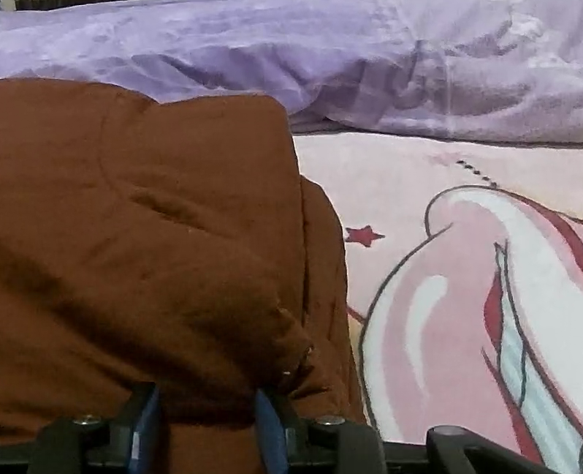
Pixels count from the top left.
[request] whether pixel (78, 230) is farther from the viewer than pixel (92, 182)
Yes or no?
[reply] No
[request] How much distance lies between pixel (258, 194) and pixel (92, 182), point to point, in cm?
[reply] 6.4
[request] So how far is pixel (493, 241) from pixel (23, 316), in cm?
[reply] 30.3
